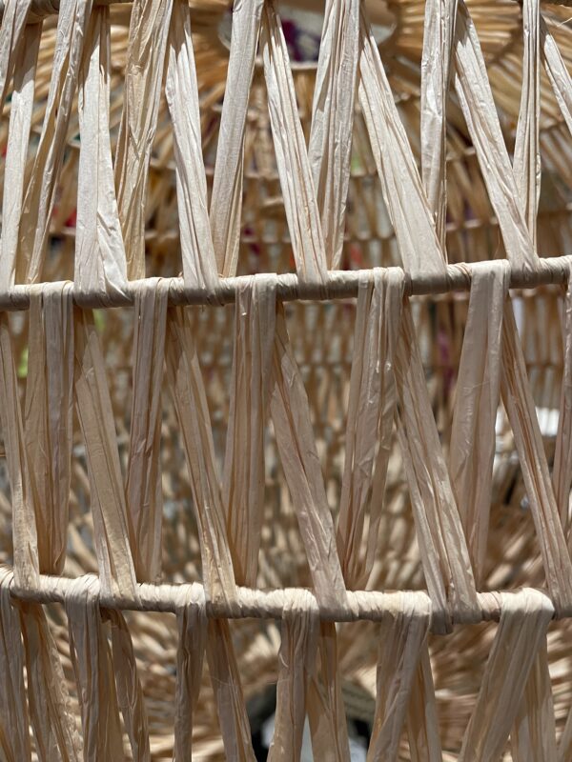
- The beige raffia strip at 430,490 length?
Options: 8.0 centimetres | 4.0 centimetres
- 8.0 centimetres
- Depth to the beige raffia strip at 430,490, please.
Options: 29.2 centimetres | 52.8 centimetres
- 29.2 centimetres
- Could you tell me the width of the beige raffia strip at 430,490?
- 1.0 centimetres
